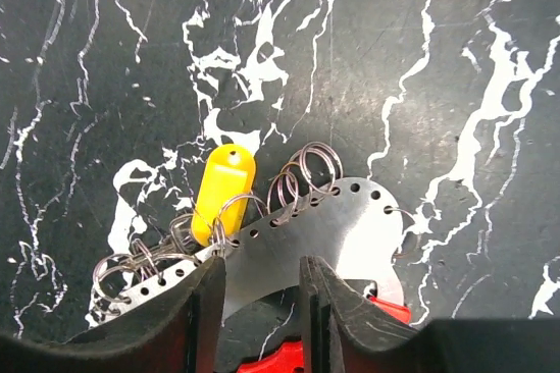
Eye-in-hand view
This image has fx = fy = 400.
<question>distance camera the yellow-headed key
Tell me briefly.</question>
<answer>17.5 cm or so.</answer>
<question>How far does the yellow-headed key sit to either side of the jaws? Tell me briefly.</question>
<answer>Around 1.5 cm to the left.</answer>
